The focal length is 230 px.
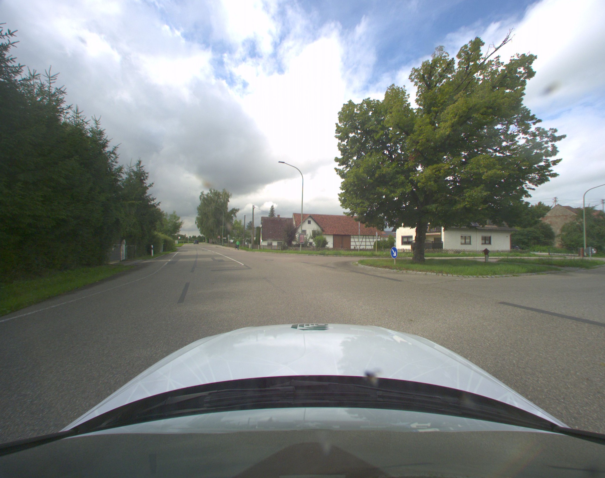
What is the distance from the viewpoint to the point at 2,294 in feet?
21.5

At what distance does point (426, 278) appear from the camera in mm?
8760

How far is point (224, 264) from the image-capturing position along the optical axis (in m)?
14.5

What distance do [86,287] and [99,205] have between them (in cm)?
452

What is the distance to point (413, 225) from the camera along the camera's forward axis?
15.4 m

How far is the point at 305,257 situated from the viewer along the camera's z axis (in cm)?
2044

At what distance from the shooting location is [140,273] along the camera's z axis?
36.1ft

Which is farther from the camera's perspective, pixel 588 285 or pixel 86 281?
pixel 86 281

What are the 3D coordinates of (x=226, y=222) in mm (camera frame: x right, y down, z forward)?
(-26797, -5160, 75930)

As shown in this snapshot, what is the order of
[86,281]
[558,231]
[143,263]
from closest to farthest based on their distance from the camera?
[86,281], [143,263], [558,231]

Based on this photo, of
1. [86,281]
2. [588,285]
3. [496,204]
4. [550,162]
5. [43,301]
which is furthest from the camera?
[496,204]

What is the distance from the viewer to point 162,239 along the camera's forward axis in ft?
93.2

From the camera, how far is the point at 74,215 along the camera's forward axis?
9.00 m

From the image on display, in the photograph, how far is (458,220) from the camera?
11.3 metres

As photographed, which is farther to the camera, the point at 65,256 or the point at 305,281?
the point at 65,256

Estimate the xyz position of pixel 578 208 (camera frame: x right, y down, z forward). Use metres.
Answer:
(44.44, -4.70, 37.09)

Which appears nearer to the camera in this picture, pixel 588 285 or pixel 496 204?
pixel 588 285

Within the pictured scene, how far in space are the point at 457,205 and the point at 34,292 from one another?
16.6m

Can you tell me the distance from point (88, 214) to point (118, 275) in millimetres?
3063

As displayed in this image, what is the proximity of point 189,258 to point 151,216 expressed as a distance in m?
6.08

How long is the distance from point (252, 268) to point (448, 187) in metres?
12.6

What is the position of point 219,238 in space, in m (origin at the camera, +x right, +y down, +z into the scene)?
(-28.89, 0.36, 74.53)

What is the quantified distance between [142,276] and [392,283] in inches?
406
